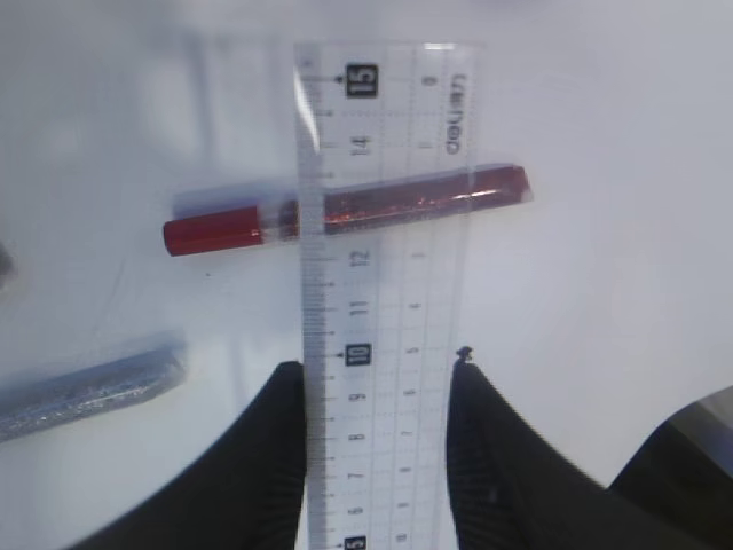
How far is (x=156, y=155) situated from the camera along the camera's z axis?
0.639ft

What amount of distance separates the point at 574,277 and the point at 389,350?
0.129 metres

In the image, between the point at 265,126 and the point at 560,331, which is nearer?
the point at 265,126

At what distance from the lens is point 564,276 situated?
0.710 ft

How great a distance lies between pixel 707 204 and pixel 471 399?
16.7 centimetres

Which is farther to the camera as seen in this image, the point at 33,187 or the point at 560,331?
the point at 560,331

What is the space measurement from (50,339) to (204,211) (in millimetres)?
72

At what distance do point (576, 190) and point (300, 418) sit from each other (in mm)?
152

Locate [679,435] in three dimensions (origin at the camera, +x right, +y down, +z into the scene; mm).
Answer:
(129, 74, 235)

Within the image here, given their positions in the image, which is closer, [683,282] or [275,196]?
[275,196]

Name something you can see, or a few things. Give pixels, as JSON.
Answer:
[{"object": "red glue pen", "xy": [344, 212]}, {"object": "clear ruler", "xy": [384, 288]}]

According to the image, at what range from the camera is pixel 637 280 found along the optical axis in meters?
0.220

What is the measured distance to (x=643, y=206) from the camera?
21.4 cm

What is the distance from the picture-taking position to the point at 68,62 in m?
0.187

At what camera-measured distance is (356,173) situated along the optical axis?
0.099 meters

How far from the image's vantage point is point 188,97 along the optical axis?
7.56 inches

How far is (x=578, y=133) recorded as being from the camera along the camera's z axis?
20.6 centimetres

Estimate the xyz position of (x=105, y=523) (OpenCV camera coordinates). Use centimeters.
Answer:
(-10.0, 10.2, 21.8)
